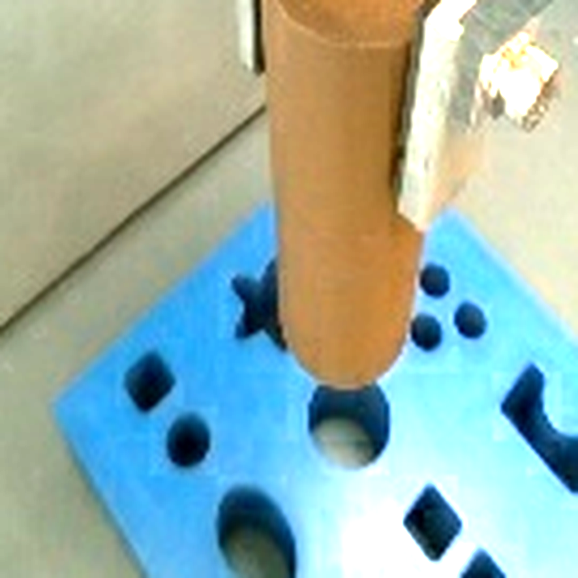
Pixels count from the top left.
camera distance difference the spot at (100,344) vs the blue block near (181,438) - 59mm
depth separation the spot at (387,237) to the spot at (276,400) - 201mm
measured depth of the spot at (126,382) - 359mm
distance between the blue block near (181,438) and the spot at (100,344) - 90mm
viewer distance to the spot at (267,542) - 371mm
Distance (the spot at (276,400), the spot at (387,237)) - 210mm
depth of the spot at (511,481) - 340mm
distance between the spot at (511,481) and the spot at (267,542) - 131mm
